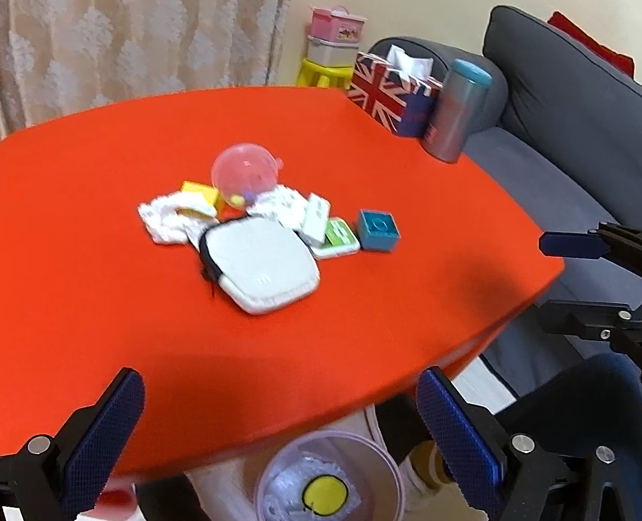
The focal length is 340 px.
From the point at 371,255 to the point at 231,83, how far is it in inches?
49.65

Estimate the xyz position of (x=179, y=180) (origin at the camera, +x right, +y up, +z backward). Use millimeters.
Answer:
(-143, 85, -318)

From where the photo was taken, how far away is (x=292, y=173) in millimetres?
365

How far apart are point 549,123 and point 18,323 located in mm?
1240

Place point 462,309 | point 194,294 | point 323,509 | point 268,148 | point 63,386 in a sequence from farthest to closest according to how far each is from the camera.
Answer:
point 323,509, point 268,148, point 462,309, point 194,294, point 63,386

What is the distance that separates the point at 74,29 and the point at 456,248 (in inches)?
45.39

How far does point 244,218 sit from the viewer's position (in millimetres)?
255

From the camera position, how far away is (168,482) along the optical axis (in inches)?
17.30

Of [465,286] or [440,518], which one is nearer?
[465,286]

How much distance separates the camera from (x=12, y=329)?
0.547ft

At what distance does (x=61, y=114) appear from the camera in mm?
809

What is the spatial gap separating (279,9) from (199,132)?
3.620ft

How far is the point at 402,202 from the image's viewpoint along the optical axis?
14.76 inches

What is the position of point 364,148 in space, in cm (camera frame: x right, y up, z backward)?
(6.2, 15.5, -44.8)

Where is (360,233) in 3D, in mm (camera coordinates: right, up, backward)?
(36, 24, -302)

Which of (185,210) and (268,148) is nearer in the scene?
(185,210)

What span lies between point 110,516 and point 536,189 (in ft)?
3.470

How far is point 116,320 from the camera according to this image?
0.655 ft

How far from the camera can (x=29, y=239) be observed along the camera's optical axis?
0.733 feet

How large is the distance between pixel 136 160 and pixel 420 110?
0.413m

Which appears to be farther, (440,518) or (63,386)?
(440,518)

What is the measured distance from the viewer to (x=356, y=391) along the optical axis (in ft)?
0.686

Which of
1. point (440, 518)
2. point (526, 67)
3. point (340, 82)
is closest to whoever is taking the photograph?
point (440, 518)
